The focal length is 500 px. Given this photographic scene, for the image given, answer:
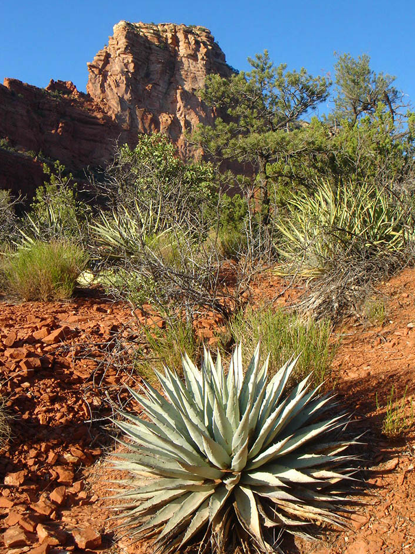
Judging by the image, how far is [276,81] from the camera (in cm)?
1182

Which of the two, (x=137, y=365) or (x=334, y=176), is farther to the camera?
(x=334, y=176)

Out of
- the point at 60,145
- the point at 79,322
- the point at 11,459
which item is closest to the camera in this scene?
the point at 11,459

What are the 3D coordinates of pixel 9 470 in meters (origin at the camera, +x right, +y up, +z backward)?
(-1.39, -1.36, -3.54)

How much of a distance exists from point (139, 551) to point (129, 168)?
24.8 feet

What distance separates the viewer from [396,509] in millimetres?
2759

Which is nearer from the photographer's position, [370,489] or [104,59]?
[370,489]

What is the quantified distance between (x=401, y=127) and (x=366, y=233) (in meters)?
4.44

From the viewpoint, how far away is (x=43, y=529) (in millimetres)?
2866

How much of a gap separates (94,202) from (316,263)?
19.2 meters

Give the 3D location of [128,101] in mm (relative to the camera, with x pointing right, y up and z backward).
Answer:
(-7832, 17428, -49878)

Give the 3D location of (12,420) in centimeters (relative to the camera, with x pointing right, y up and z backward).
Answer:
(-150, -110, -387)

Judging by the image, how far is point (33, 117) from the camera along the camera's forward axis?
4179cm

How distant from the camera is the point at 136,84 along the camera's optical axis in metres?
50.8

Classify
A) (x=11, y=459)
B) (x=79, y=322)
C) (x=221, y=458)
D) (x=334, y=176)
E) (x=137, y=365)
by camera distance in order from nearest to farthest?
1. (x=221, y=458)
2. (x=11, y=459)
3. (x=137, y=365)
4. (x=79, y=322)
5. (x=334, y=176)

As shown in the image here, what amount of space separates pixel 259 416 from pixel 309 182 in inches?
260

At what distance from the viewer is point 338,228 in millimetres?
5978

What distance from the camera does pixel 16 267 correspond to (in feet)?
21.8

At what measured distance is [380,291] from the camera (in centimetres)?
599

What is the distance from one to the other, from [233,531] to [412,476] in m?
1.11

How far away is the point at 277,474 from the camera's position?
272 centimetres

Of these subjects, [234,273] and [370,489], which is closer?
[370,489]

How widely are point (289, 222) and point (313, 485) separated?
5.01m
